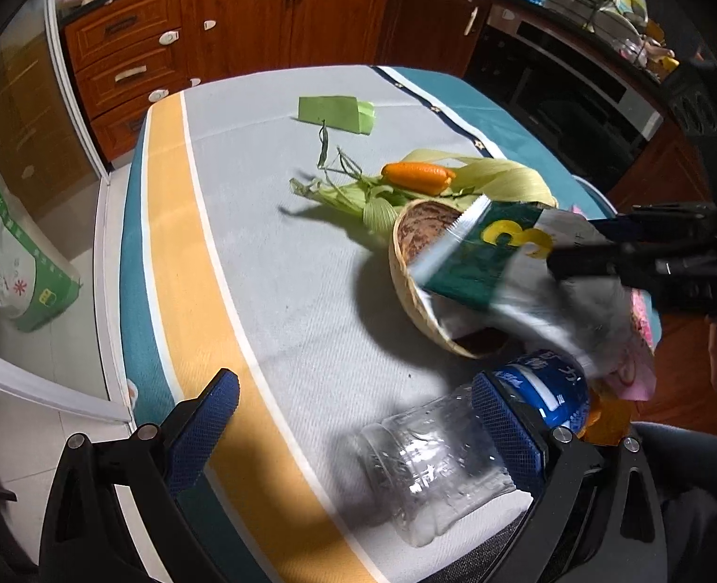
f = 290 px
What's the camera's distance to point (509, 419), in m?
0.077 m
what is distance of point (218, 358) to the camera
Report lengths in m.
0.152 m
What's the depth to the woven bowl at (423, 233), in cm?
18.8 cm
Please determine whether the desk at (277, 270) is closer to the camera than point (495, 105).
yes
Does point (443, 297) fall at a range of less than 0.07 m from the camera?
no
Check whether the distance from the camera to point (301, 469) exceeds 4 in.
yes
